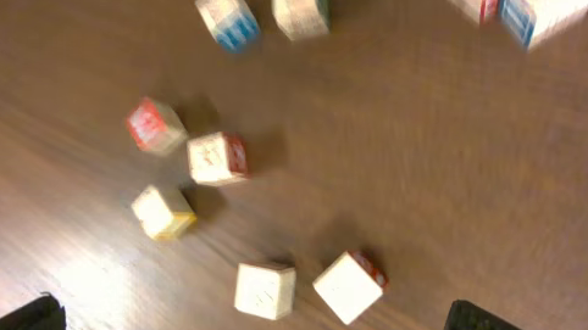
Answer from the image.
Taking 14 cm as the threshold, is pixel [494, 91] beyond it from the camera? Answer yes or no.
Yes
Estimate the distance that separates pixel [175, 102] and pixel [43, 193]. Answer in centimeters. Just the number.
18.5
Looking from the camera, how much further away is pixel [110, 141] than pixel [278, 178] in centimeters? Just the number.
6.8
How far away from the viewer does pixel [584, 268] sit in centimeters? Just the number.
22.3
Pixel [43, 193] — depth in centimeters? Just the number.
38.7
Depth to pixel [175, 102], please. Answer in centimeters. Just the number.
33.8
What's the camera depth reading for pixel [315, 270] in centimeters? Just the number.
27.4
